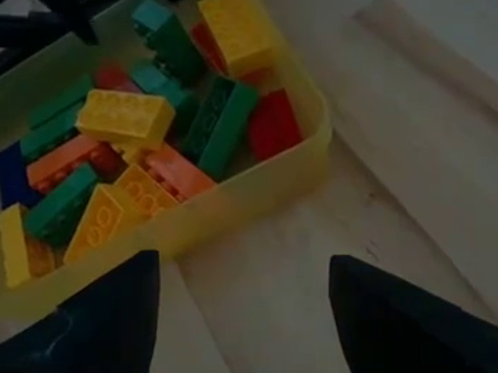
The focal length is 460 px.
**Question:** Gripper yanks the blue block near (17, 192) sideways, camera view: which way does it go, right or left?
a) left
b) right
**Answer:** b

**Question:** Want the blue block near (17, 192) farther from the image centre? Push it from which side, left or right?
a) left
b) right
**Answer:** b

